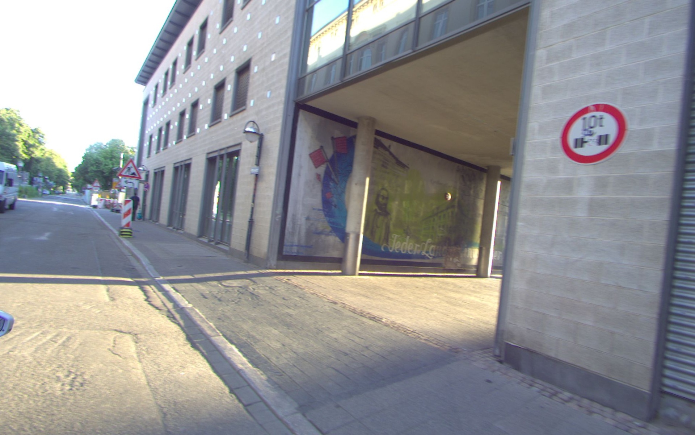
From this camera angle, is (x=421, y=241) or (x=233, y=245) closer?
(x=233, y=245)

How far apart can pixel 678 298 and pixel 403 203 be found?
350 inches

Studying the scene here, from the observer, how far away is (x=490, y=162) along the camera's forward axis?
1333 cm

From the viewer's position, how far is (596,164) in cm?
346

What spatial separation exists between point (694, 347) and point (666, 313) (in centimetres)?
34

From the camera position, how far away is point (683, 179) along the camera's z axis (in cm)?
304

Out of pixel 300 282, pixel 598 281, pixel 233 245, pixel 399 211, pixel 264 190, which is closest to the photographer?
pixel 598 281

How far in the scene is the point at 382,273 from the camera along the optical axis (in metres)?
11.4

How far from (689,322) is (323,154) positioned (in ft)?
26.6

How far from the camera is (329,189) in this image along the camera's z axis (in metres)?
9.99

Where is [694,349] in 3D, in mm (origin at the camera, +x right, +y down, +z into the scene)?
(2923, 993, 3023)

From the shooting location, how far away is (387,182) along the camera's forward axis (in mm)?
11341

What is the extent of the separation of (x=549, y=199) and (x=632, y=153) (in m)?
0.80

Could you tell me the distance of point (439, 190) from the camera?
13.0 m

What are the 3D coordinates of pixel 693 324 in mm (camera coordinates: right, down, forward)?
(2914, 795, 3025)

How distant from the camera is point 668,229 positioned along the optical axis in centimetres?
305

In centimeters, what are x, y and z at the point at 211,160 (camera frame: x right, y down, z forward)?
(-547, -256, 1424)

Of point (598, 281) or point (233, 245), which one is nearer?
point (598, 281)

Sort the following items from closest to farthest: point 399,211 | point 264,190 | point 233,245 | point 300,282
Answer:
point 300,282, point 264,190, point 233,245, point 399,211

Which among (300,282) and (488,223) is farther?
(488,223)

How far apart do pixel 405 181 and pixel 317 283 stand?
528cm

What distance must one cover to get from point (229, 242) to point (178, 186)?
7.58m

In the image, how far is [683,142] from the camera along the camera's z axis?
3.03 metres
